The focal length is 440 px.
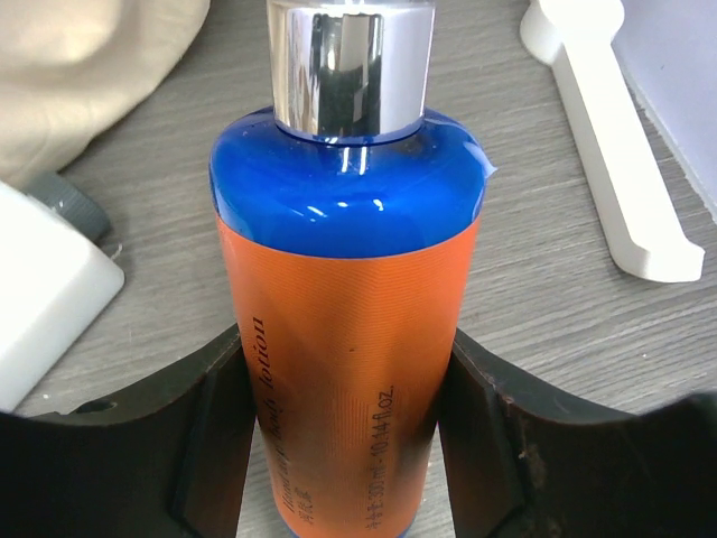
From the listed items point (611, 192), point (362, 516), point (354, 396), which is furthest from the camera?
point (611, 192)

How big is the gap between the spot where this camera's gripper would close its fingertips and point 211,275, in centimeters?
10.0

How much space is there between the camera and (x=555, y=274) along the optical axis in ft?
0.763

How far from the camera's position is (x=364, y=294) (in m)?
0.080

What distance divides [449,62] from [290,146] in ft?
0.807

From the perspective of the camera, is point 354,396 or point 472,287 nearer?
point 354,396

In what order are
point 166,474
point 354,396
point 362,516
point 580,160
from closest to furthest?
point 166,474 → point 354,396 → point 362,516 → point 580,160

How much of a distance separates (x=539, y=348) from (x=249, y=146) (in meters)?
0.186

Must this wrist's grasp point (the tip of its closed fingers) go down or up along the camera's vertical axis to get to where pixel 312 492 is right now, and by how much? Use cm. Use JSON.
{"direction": "down", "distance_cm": 4.3}

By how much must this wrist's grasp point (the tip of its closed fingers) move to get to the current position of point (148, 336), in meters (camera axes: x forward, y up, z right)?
(0.058, -0.012, -0.094)

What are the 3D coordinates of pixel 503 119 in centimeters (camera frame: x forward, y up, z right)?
(26.9, 9.5, 9.3)

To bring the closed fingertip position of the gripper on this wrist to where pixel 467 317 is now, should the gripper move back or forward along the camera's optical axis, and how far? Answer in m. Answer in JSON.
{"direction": "forward", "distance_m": 0.071}

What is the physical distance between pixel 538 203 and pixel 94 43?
232 mm

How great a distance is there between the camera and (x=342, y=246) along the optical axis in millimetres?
74

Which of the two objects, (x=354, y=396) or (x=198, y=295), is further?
(x=198, y=295)

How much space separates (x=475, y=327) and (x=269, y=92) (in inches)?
7.18

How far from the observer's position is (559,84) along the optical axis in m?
0.278

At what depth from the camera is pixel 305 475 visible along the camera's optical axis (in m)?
0.119

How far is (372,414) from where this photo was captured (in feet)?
0.331

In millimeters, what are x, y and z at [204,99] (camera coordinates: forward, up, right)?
(260, 104, -88)

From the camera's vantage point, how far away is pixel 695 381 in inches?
8.48

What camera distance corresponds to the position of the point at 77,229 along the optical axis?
0.643 ft

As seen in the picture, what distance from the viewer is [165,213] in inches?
9.11

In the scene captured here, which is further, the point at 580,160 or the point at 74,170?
the point at 580,160

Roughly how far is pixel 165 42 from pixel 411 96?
0.212 m

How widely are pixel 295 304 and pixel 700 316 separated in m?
0.243

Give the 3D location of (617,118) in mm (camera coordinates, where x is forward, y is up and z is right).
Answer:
(250, 89, 152)
